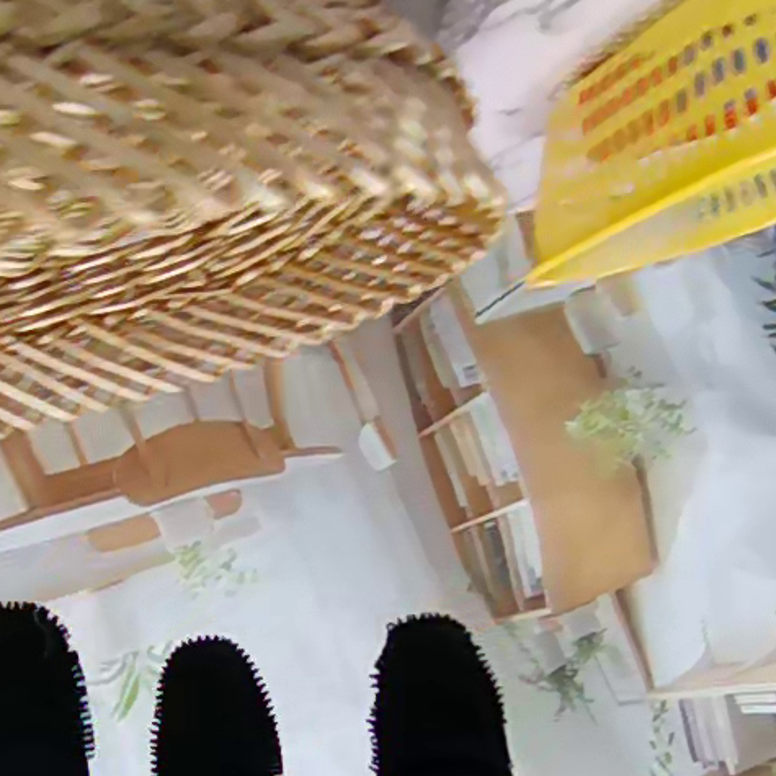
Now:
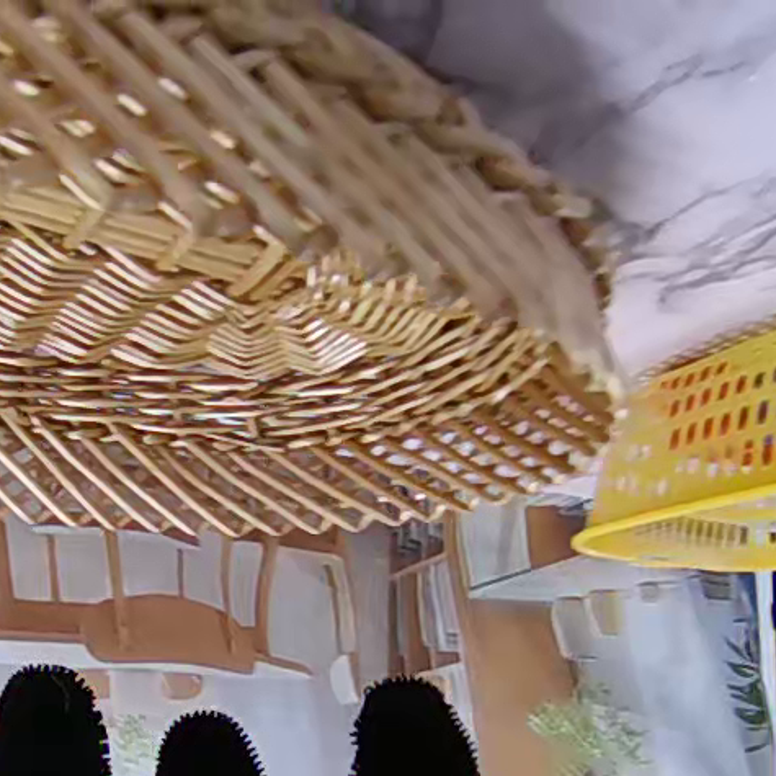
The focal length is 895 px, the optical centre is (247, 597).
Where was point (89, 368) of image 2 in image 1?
[35, 275]
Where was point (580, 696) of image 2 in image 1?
[612, 387]
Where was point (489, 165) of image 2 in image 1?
[301, 46]
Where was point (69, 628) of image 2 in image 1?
[105, 485]
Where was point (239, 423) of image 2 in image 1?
[186, 276]
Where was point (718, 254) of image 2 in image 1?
out of view
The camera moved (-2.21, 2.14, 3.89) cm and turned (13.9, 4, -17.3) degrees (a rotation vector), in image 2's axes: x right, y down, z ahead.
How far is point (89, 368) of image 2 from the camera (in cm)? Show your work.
Same point in image 1: (35, 275)
Lens distortion: small
With the camera's turn undone = (35, 275) rotated by (-13.9, -4, 17.3) degrees = (53, 445)
Shift in y = 445 - 368 = 77 px
Pixels from centre = 445 - 597 = -152 px
Depth = (focal length * move down - pixels from centre * move ahead) / shift = (895 * 2.14 - (-152) * 3.89) / 77 = (1915.3 - (-591.28)) / 77 = 2506.58 / 77 = 32.6 cm
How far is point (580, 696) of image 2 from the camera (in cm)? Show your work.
Same point in image 1: (612, 387)
Lens distortion: small
With the camera's turn undone = (612, 387) rotated by (-13.9, -4, 17.3) degrees = (550, 711)
Shift in x = 550 - 580 = -30 px
Pixels from centre = 550 - 247 = 303 px
Depth = (focal length * move right - pixels from centre * move ahead) / shift = (895 * (-2.21) - 303 * 3.89) / (-30) = (-1977.95 - 1178.67) / (-30) = -3156.62 / (-30) = 105.2 cm
